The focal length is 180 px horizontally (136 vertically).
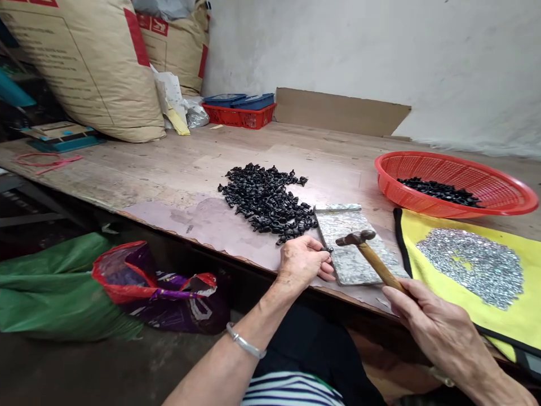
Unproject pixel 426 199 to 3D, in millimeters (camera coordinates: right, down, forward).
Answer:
(305, -9, 353)

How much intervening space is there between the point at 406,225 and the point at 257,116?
81.2 cm

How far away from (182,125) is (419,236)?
3.189 ft

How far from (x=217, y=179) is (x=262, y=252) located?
310 millimetres

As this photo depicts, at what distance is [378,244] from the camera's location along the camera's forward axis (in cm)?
34.1

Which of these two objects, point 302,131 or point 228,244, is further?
point 302,131

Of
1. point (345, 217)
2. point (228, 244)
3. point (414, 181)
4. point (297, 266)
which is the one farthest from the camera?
point (414, 181)

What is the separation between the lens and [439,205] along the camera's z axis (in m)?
0.347

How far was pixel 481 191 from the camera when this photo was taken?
46.0 cm

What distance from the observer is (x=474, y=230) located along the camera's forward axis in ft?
1.281

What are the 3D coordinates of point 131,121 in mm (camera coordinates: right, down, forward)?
(-507, -393, 633)

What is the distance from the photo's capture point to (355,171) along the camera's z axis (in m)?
0.587

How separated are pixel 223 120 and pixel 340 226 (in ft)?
2.905

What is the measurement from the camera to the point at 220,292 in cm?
72.0

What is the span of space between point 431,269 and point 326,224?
0.189 meters

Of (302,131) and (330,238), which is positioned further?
(302,131)

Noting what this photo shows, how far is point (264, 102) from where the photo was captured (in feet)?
2.544

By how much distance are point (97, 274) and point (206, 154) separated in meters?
0.539

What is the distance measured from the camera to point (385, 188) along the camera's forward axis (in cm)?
43.5

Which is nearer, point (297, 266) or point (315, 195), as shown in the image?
point (297, 266)

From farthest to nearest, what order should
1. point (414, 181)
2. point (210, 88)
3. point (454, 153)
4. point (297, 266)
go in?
point (210, 88) > point (454, 153) > point (414, 181) > point (297, 266)

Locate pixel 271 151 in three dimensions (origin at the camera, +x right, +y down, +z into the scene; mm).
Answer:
(4, -259, 681)

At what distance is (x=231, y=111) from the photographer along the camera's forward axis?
82.0cm
